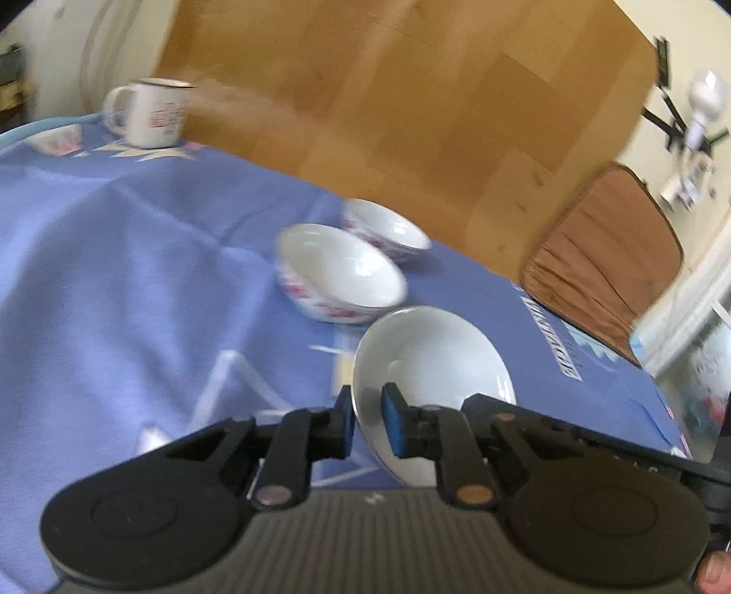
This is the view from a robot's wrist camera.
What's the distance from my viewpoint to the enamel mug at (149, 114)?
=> Approx. 0.284 metres
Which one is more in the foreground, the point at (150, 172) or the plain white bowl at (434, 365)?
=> The plain white bowl at (434, 365)
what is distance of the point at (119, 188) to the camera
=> Approx. 0.200 metres
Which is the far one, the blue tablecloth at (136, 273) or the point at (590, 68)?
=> The point at (590, 68)
